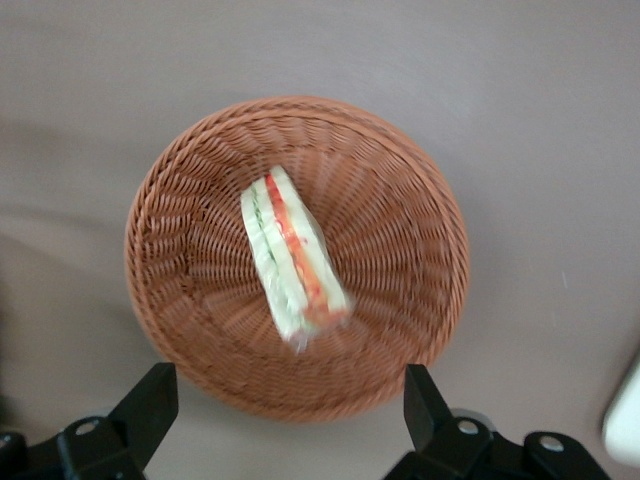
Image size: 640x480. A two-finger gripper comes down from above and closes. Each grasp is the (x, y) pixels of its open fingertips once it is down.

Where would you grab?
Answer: [[249, 309], [351, 251]]

